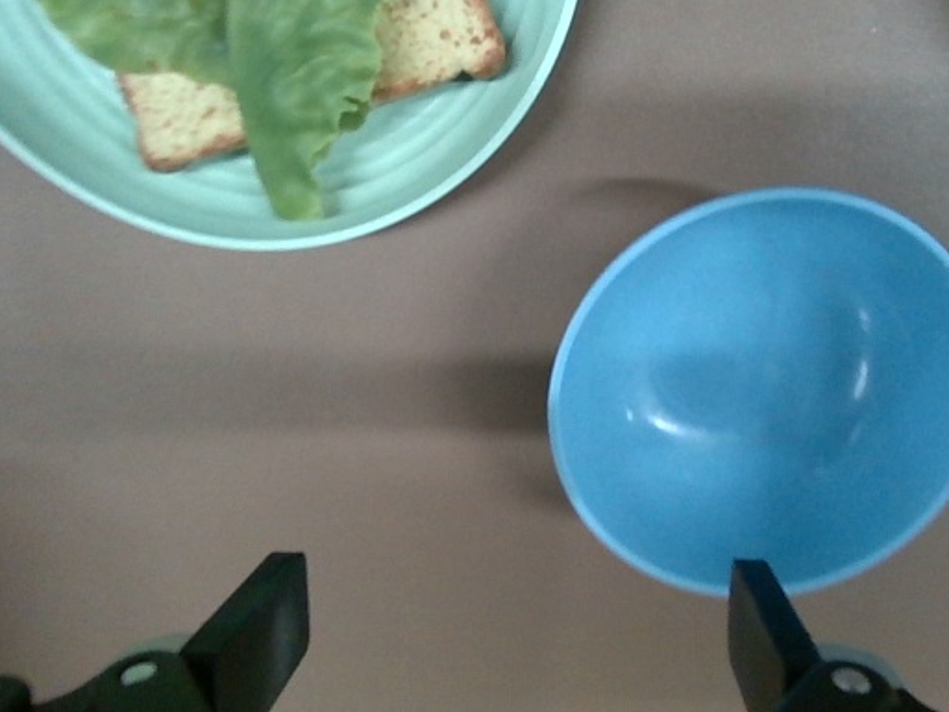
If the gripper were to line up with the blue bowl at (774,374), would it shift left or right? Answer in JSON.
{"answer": "right"}

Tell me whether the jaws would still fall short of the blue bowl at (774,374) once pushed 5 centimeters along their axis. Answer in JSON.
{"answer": true}

